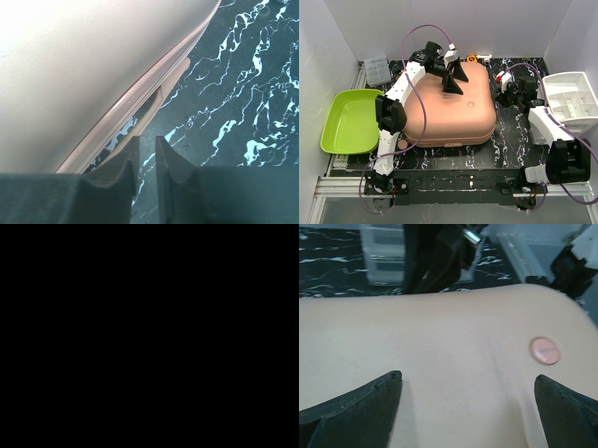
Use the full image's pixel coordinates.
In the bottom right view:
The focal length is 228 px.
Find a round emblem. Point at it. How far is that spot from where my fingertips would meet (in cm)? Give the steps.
Where the fingertips would meet: at (467, 379), depth ≈ 14.9 cm
Round emblem: at (544, 350), depth ≈ 19.1 cm
Ahead = object depth − fingertip depth = 19.1 − 14.9 = 4.2 cm
Right of the fingertips ≈ 6.5 cm
Down from the fingertips ≈ -1.9 cm
Total distance = √(ahead² + right² + down²) = √(4.2² + 6.5² + (-1.9)²) = 8.0 cm
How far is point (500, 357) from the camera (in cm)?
18.1
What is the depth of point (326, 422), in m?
0.074
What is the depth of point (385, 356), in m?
0.161
